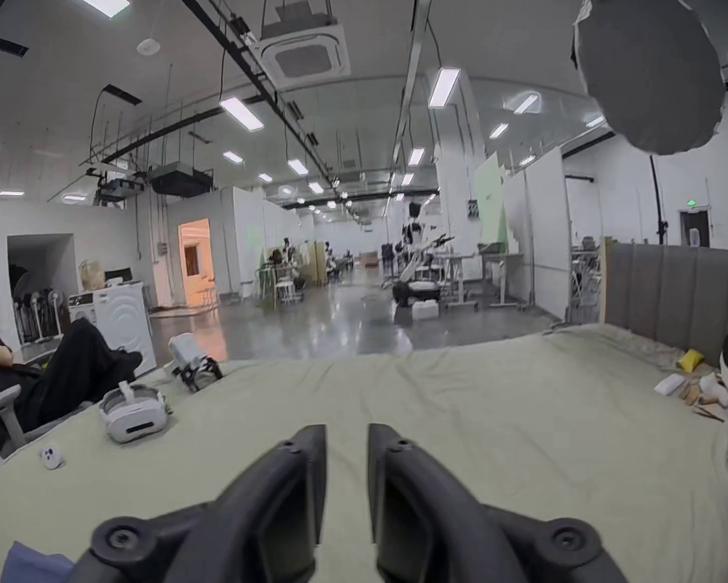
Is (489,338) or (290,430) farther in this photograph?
(489,338)

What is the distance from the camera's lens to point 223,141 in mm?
6088

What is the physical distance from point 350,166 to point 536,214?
5699 mm

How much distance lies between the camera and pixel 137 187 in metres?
5.379

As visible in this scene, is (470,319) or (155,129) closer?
(470,319)

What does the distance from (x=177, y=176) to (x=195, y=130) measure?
4.243 feet

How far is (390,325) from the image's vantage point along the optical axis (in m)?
3.381

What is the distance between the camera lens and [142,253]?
5.792 m

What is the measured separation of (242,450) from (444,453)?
1.317 ft

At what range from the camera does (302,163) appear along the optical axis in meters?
6.944

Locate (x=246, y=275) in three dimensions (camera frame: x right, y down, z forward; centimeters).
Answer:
(-287.1, -40.6, 656.7)

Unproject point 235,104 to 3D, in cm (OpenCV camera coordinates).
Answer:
(-190.0, -290.0, 346.3)

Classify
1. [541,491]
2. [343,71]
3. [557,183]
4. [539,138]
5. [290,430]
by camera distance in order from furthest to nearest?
[539,138], [343,71], [557,183], [290,430], [541,491]

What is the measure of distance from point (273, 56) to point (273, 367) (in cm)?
336.2

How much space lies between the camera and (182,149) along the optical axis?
5.612 metres

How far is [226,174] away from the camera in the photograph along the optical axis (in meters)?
6.718

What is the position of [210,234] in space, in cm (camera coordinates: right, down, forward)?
(-386.7, -150.2, 645.5)

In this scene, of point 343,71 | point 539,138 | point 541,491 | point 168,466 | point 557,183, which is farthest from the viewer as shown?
point 539,138

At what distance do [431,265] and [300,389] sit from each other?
406.8cm

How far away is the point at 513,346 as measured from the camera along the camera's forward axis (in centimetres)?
94.0

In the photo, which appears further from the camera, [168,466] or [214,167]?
[214,167]

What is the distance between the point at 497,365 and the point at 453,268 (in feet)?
12.396

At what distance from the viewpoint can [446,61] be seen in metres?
4.632
